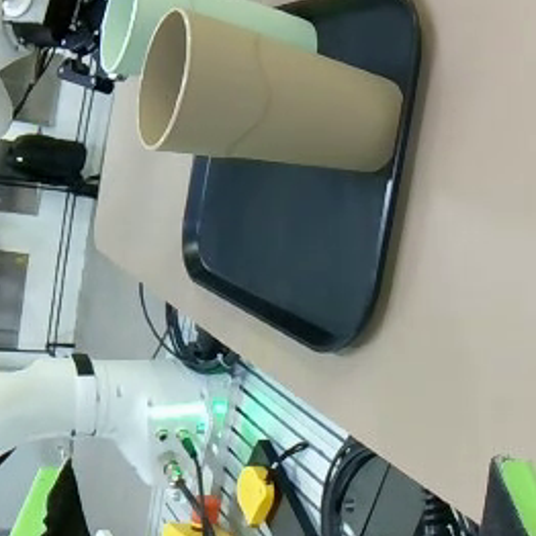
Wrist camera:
Does sliding the tray at (287,240) across to the cup bring it closer to the camera or take it farther from the camera? closer
To get to the tray at (287,240), what vertical direction in the photo does the cup need to move in? down
is a 30 mm opening between the fingers too small for the cup? yes
